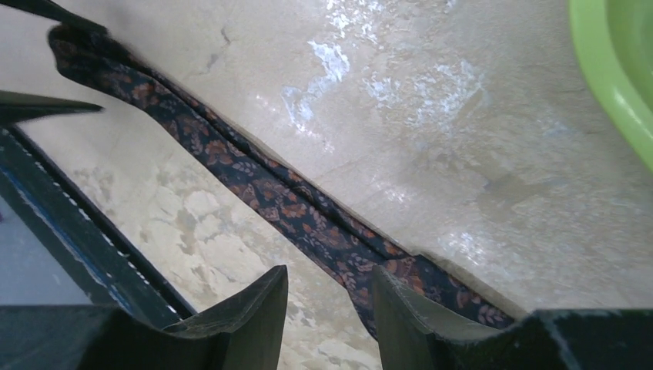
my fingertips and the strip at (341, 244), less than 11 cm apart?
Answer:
Yep.
